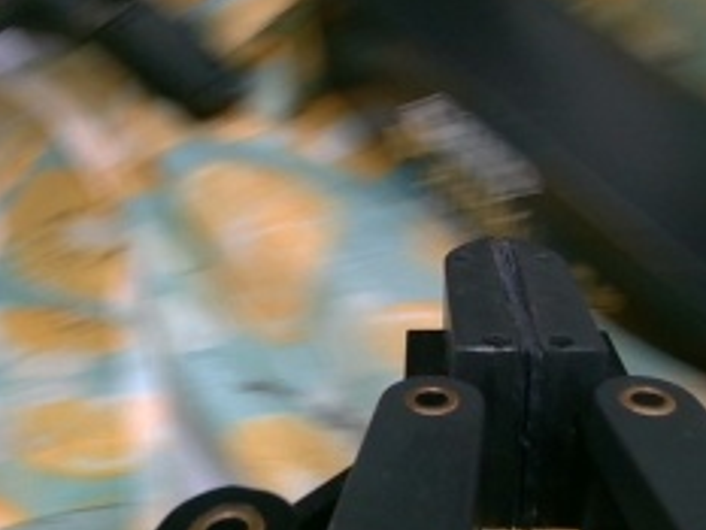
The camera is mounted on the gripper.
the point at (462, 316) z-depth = 83 millimetres
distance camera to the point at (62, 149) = 196 millimetres
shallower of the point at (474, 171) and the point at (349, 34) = the point at (474, 171)
